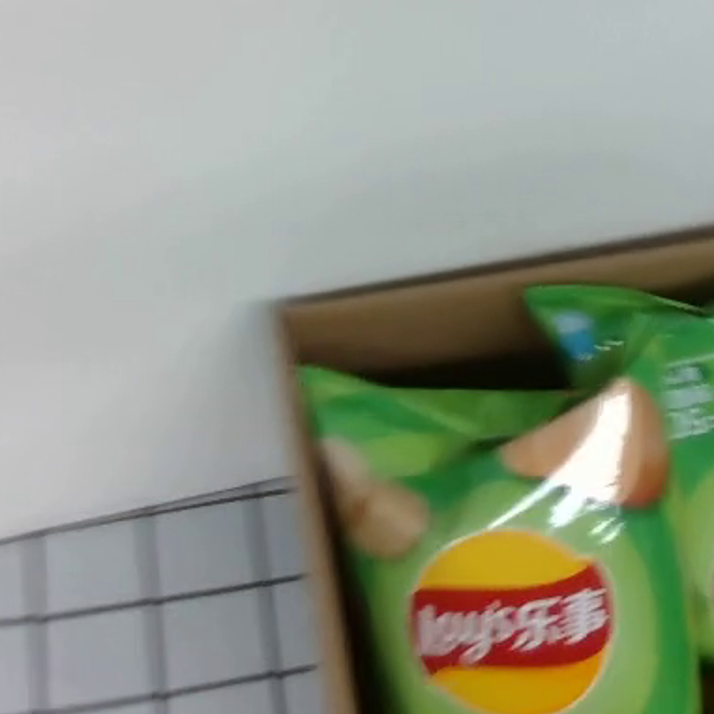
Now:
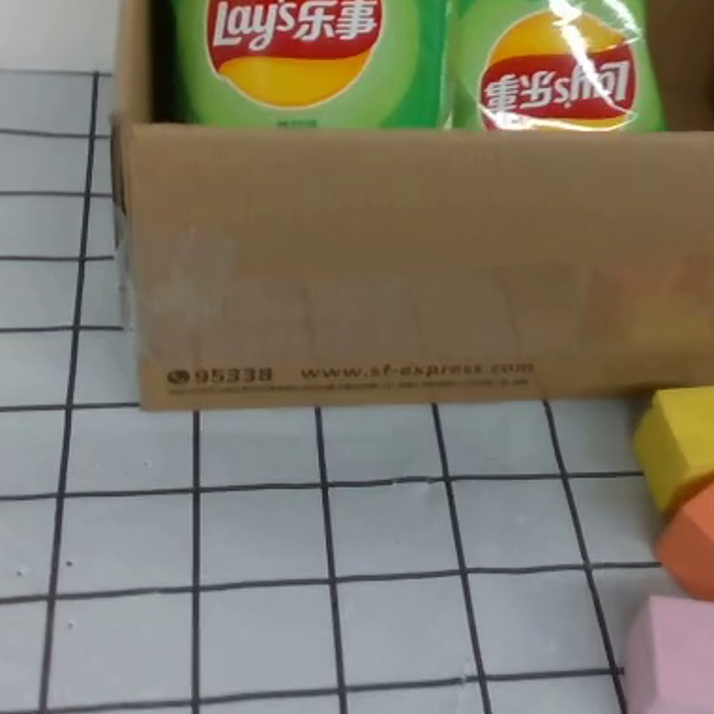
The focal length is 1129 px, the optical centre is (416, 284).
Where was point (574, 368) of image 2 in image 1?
out of view
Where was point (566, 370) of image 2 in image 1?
out of view
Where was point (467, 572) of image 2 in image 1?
out of view
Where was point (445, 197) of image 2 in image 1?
out of view
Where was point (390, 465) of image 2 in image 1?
out of view
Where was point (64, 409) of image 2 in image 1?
out of view
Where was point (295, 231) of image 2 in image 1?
out of view
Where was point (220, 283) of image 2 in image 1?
out of view
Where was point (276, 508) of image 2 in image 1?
out of view
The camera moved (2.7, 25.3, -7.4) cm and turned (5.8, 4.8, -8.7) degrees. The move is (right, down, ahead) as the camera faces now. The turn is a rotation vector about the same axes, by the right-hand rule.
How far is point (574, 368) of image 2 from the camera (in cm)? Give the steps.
Match in image 1: out of view, so can't triangulate
Estimated depth ~ 48.0 cm
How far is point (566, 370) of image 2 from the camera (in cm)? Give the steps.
Match in image 1: out of view, so can't triangulate
Estimated depth ~ 48.1 cm
